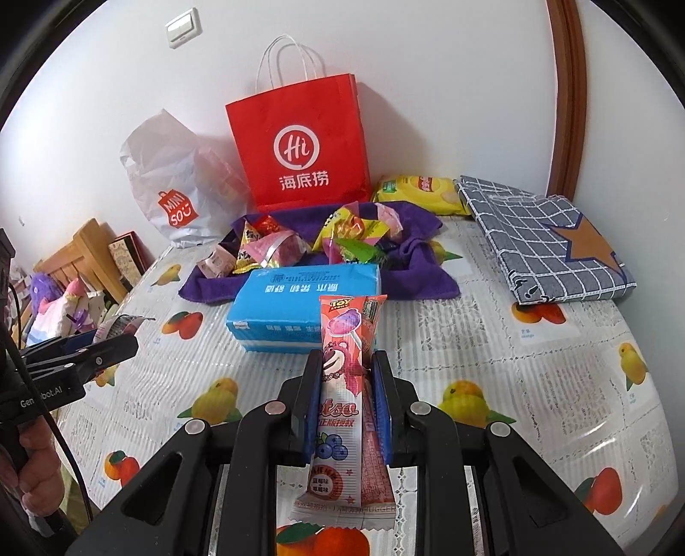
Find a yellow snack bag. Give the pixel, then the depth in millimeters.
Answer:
(420,193), 455 millimeters

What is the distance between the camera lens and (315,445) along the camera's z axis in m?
0.081

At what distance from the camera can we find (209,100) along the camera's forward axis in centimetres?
40.2

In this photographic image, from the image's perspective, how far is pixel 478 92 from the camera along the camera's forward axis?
0.363 m

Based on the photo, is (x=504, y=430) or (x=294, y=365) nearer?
(x=504, y=430)

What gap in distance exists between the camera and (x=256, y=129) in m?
0.378

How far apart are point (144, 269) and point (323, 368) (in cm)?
97.3

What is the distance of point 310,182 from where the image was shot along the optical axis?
0.443 meters

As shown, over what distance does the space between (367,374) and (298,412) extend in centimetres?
3.9

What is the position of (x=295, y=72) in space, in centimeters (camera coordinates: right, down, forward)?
(-10.2, -42.4, 37.1)

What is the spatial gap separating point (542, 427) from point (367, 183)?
1.451 feet

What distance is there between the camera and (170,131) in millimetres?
346

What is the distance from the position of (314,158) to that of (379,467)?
0.446 metres

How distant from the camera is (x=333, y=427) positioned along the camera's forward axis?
89mm

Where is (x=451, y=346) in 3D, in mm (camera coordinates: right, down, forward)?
(107, 57, 254)

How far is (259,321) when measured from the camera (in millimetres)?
244

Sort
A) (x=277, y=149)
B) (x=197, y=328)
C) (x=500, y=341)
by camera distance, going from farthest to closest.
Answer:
(x=277, y=149)
(x=197, y=328)
(x=500, y=341)

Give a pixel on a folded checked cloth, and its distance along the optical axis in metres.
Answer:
(544,240), 0.339 metres

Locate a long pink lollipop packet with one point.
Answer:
(347, 385)
